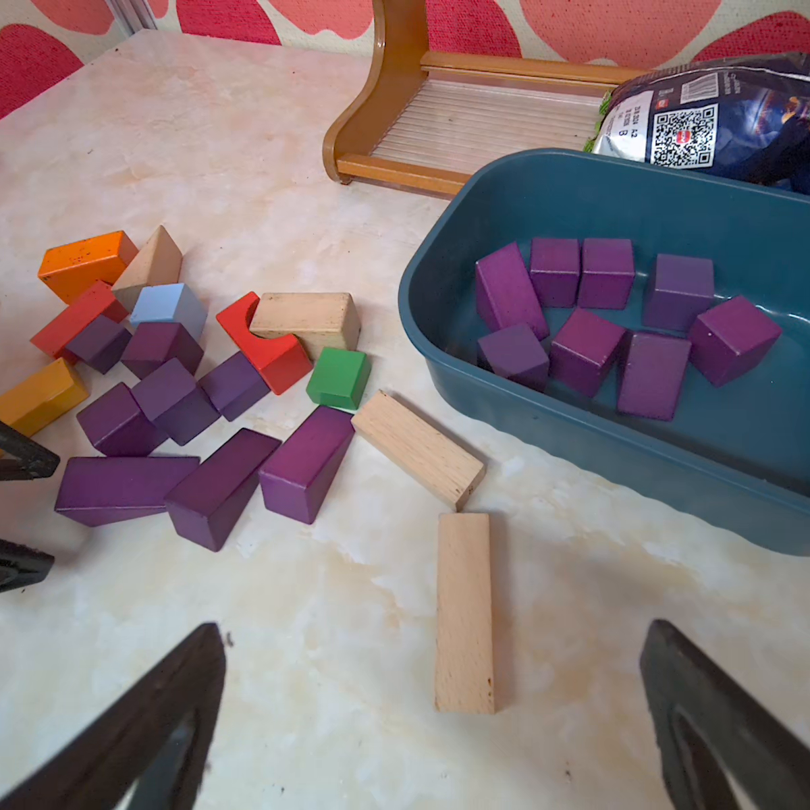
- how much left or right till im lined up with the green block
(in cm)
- About 5.4 centimetres to the left, I think.
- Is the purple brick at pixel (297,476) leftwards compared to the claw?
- yes
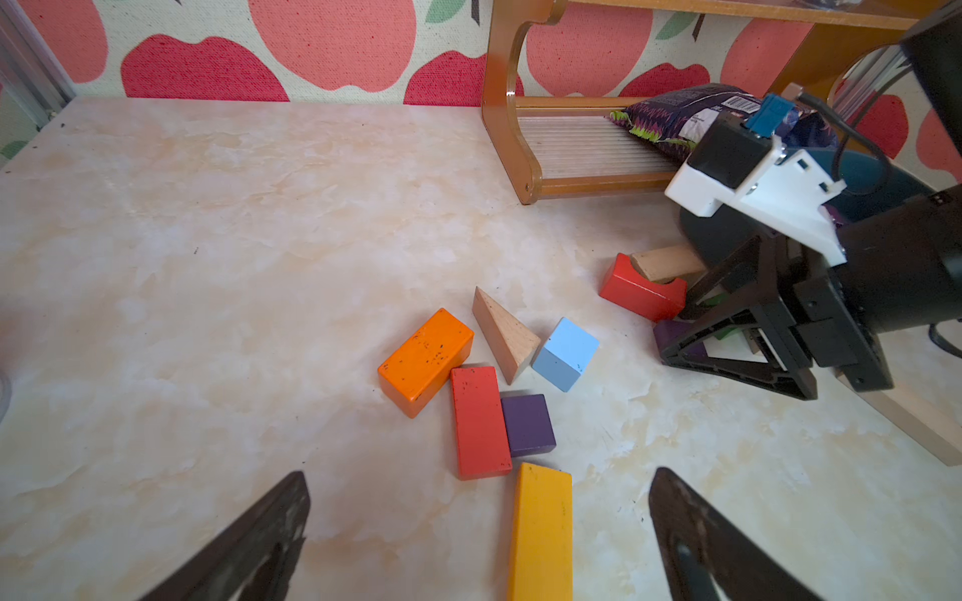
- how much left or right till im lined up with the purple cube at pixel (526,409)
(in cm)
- About 3.2 centimetres to the right, I think.
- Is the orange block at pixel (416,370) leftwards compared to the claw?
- yes
